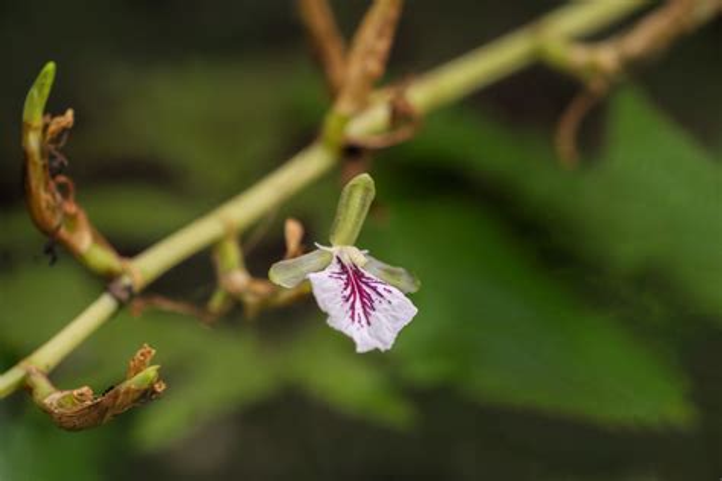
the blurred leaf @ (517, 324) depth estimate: 16.0 in
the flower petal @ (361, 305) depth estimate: 10.8 in
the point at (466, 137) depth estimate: 17.9 in
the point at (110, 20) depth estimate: 19.8 in
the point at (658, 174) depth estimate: 16.5 in
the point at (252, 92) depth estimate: 19.4 in
